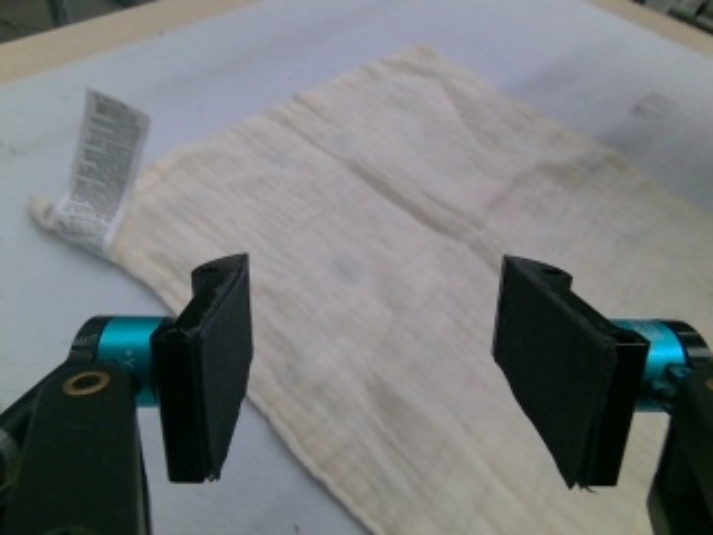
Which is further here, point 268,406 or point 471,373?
point 471,373

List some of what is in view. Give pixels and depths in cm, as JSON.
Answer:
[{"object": "label", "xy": [103, 168], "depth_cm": 22.9}, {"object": "cloth", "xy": [413, 210], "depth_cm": 28.1}]

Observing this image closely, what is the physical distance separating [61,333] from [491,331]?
0.640 ft

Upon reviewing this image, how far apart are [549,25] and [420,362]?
400 millimetres

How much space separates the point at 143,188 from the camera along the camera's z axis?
0.832 ft

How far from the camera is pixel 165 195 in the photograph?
0.834 ft

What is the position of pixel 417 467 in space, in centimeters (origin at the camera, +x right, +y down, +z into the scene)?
(2.4, 7.9, 19.3)

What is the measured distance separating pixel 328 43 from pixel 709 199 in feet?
0.967

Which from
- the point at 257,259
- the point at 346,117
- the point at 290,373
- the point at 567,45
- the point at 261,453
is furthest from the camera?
the point at 567,45

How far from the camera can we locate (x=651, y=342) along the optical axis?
78mm

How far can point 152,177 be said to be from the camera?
26.0 centimetres

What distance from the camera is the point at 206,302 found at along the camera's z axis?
81 millimetres

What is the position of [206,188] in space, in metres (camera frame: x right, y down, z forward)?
(-0.083, -0.044, 0.263)

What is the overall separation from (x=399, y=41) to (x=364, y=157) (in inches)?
6.24

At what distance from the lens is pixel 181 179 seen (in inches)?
10.39

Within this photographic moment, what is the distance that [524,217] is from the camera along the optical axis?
11.60 inches

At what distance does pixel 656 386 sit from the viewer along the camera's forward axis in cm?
7.6

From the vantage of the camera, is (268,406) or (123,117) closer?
(268,406)
